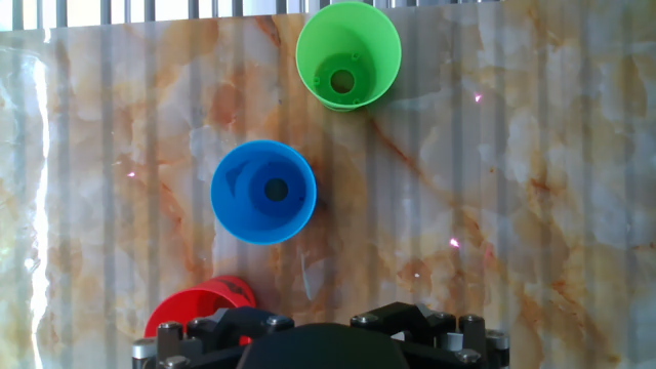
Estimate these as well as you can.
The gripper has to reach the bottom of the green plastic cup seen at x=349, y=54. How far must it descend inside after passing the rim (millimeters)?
90 mm
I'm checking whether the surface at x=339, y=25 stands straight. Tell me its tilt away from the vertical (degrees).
4 deg
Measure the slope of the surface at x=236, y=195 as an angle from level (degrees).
76 deg
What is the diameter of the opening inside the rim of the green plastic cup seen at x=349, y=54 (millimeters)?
67 mm
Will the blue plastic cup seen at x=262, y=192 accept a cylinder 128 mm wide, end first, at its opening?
no
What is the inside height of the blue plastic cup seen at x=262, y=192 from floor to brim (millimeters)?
90 mm
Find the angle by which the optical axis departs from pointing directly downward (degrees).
1 deg
